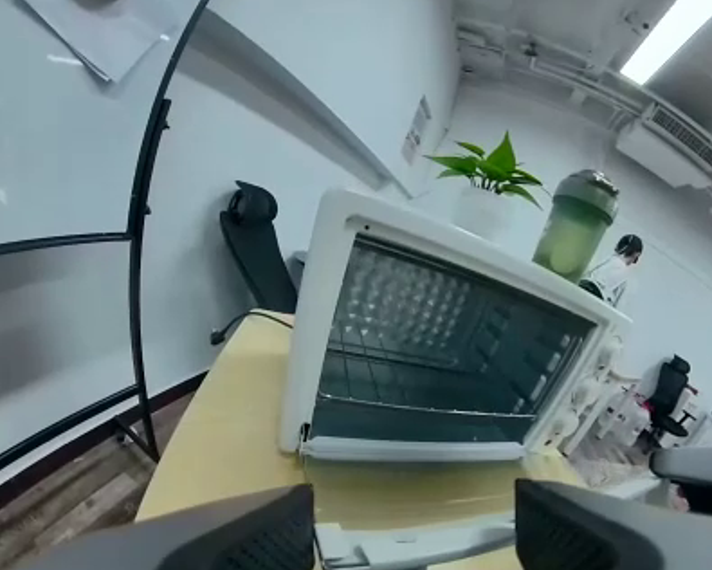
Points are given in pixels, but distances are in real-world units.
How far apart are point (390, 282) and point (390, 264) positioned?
0.033m

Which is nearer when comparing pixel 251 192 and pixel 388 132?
pixel 251 192

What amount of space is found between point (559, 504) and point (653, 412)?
3814mm

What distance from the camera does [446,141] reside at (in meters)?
3.062

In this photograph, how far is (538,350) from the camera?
1.111ft

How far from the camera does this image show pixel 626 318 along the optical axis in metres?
0.250

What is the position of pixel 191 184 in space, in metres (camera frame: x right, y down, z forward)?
(-0.631, -0.399, 1.015)

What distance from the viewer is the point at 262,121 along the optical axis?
1.205 meters

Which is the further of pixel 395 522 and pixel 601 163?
pixel 601 163

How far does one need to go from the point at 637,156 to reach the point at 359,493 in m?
3.849

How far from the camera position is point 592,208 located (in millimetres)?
259

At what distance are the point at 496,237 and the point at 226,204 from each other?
1.232 m

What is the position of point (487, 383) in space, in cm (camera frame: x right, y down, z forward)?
(23.8, 17.5, 43.0)

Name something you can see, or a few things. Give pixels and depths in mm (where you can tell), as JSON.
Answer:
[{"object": "whiteboard", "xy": [4, 128]}, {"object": "oven", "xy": [446, 347], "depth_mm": 516}, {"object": "handle", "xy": [415, 542]}]

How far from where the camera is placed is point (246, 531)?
4.3 centimetres

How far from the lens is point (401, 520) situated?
204 millimetres

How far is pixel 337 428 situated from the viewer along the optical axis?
0.868 ft

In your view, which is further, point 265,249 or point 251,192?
point 265,249
